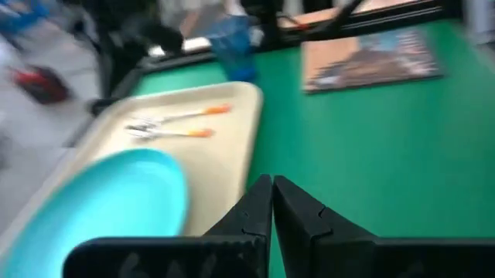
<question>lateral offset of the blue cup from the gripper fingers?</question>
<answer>left 51 mm</answer>
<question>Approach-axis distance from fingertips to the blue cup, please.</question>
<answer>approximately 387 mm</answer>
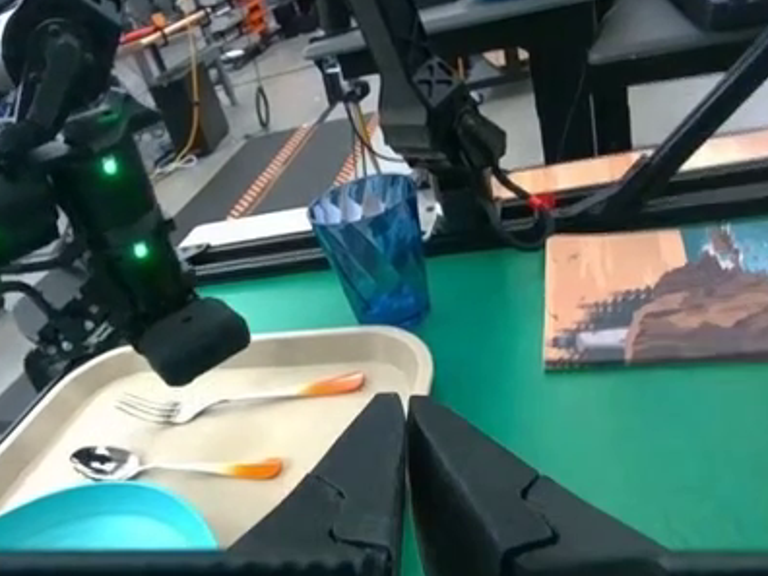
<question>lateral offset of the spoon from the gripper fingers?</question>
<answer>left 200 mm</answer>
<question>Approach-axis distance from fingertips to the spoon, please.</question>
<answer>approximately 323 mm</answer>
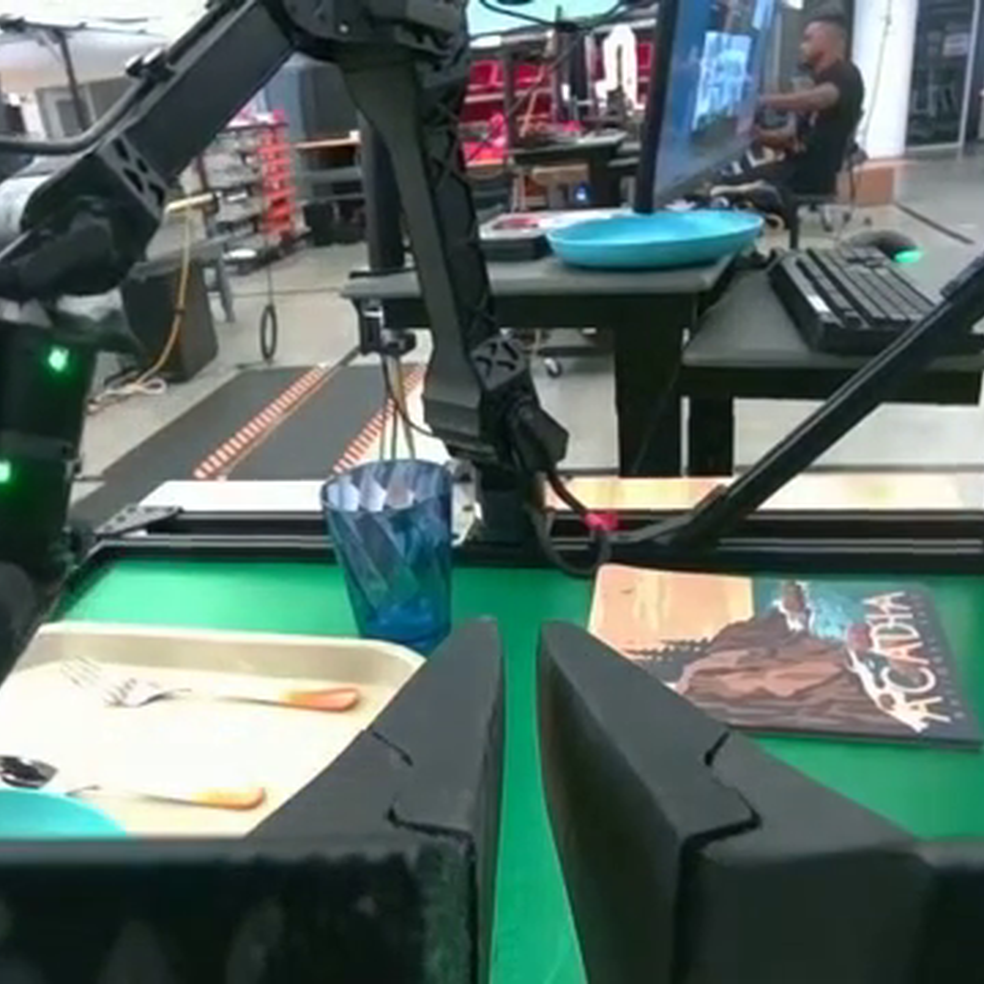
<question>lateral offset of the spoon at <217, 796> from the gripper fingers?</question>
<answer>left 135 mm</answer>
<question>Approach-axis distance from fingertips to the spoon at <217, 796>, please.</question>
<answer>approximately 309 mm</answer>
